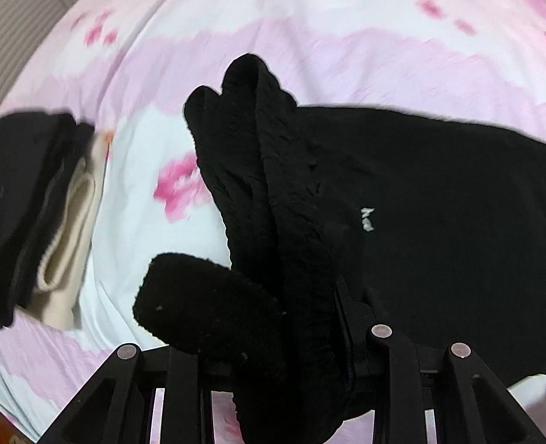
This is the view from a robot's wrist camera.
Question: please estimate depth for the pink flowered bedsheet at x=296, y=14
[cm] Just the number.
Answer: 24.8

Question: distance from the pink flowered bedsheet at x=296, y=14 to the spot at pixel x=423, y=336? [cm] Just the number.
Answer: 35.2

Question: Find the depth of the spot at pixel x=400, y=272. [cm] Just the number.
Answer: 17.1

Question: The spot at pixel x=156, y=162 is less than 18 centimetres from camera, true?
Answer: no

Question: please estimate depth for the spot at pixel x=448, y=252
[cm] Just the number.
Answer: 17.3

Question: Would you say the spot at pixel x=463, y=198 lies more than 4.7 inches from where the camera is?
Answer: yes

